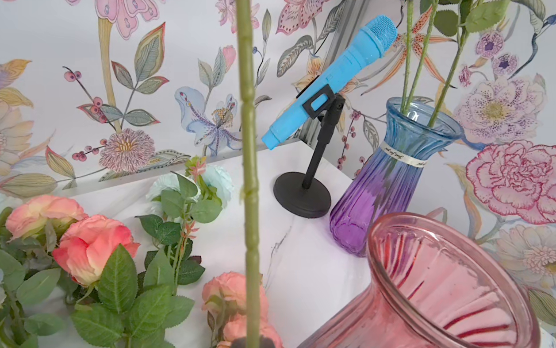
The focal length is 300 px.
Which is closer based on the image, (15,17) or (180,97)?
(15,17)

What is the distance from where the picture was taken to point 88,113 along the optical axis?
407 millimetres

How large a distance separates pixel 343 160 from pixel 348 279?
378 millimetres

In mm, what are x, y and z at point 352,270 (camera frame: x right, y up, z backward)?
(114, -141, -466)

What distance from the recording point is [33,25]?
319 mm

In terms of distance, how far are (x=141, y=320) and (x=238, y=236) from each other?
0.677 ft

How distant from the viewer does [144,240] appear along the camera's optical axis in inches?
15.26

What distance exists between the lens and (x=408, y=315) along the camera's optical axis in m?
0.153

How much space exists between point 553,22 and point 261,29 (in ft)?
1.441

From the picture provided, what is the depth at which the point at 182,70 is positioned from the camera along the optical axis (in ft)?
1.557

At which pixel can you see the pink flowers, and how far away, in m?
(93, 247), 0.270 m

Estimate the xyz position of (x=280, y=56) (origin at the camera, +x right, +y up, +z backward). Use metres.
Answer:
(0.002, 0.219, -0.613)

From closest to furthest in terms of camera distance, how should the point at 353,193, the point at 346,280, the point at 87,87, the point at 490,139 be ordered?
the point at 87,87 → the point at 346,280 → the point at 353,193 → the point at 490,139

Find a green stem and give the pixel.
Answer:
[251, 137]

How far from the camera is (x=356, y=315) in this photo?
0.704 ft

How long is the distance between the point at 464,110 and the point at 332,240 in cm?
33.5

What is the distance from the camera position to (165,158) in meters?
0.543

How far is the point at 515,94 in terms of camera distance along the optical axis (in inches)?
20.72

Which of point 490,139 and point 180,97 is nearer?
point 180,97

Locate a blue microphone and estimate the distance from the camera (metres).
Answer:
[332,77], 0.438 metres
